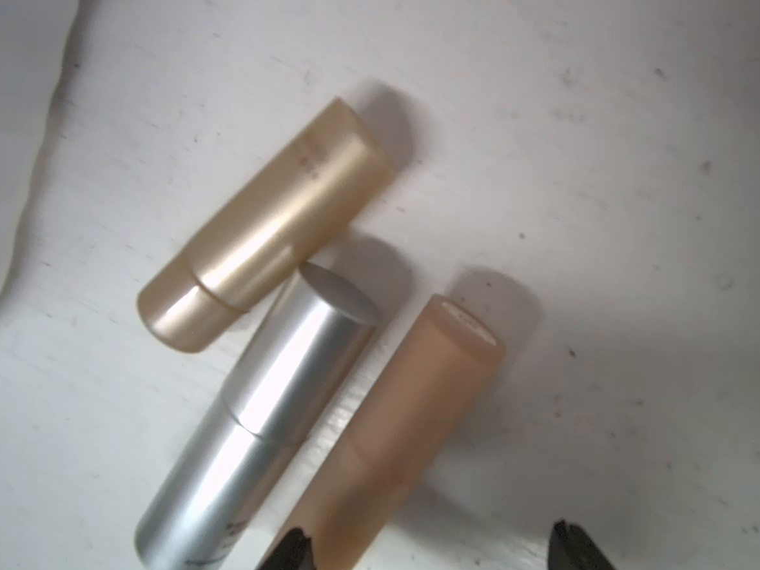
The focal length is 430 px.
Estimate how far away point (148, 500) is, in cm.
12.2
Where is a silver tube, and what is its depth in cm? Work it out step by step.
Pixel: (311, 338)
Endpoints: (212, 403), (293, 454)
Size in the image = sqrt((293 - 212)^2 + (454 - 403)^2) = 96 px
Real size: about 2.1 cm
Depth = focal length * real size / size in the image = 430 * 2.1 / 96 = 9.4 cm
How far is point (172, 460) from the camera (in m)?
0.119
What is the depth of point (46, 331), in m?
0.119
